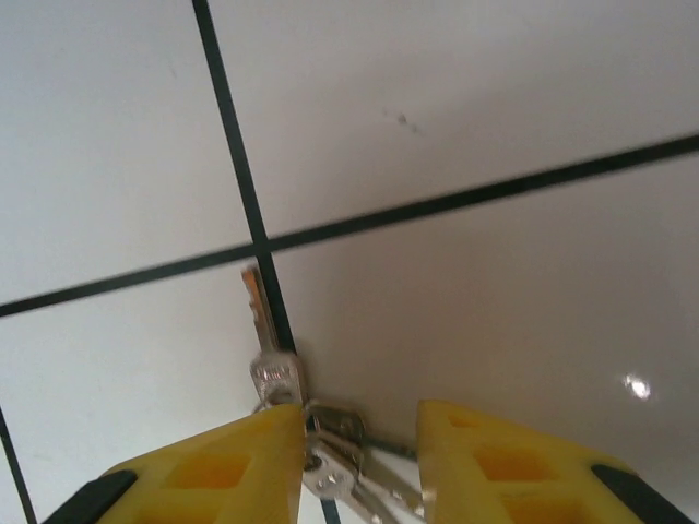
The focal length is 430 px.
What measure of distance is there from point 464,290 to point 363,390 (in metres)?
0.034

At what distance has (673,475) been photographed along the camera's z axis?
9.0 centimetres

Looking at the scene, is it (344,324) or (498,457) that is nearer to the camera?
(498,457)

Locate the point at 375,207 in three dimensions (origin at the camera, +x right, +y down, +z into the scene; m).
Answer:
(0.006, -0.013, 0.096)

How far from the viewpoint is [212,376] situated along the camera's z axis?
11.2 centimetres

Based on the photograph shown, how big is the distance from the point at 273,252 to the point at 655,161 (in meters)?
0.082

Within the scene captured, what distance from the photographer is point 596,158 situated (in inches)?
3.35

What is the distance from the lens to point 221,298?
0.356 ft

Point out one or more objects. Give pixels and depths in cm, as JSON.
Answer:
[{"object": "key", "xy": [274, 374], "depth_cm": 10.7}]

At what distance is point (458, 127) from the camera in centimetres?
9.0

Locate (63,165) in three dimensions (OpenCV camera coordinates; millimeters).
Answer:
(-76, -27, 114)

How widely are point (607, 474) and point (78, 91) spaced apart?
0.456 feet

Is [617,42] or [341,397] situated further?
[341,397]

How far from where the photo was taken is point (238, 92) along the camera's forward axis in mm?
100

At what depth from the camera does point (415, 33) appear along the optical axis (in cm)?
8.9

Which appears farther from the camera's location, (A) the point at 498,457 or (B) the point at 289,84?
(B) the point at 289,84

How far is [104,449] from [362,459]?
7.7 cm

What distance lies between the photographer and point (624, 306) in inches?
3.44
